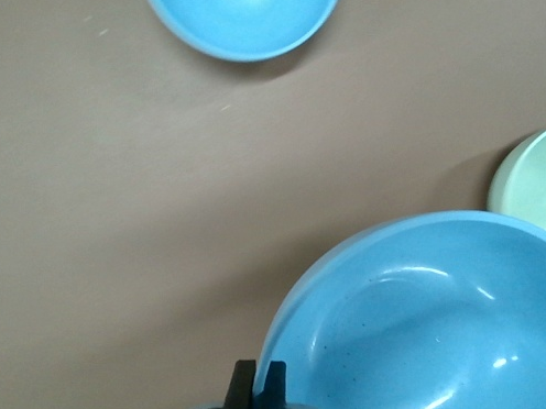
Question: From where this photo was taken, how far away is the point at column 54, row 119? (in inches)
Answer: 13.0in

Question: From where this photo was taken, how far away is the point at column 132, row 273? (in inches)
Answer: 13.7in

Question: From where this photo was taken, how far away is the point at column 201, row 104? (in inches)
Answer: 13.4in

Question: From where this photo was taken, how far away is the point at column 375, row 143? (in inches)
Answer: 14.2in

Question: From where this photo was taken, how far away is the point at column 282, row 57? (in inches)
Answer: 13.5in

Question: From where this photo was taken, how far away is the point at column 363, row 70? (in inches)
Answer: 13.8in

